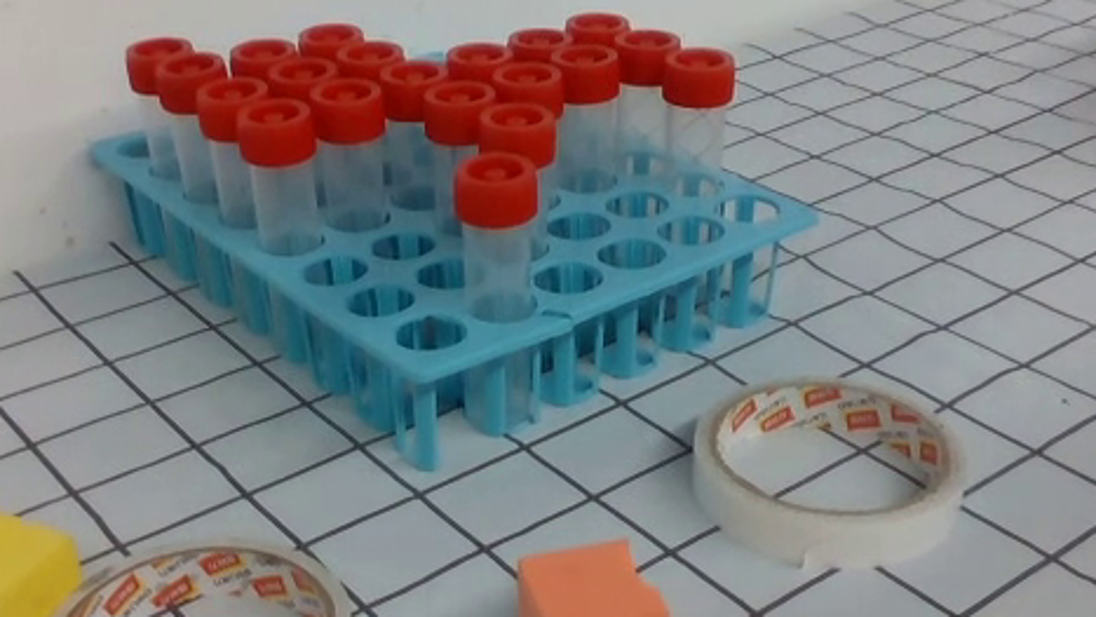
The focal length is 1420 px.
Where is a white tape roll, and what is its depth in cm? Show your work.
Pixel: (803, 536)
Edges: (696, 463), (963, 482)
Size in the image = √((963 - 696)² + (482 - 463)²) = 268 px
Real size ≈ 9.1 cm
Distance = focal length × real size / size in the image = 1420 × 9.1 / 268 = 48.2 cm
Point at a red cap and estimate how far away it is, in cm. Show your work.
Pixel: (700, 73)
Edges: (665, 77), (735, 77)
Size in the image = 735 - 665 = 70 px
Real size ≈ 2.9 cm
Distance = focal length × real size / size in the image = 1420 × 2.9 / 70 = 58.8 cm
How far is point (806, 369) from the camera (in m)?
0.59
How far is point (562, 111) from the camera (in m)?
0.59
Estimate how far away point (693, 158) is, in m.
0.62
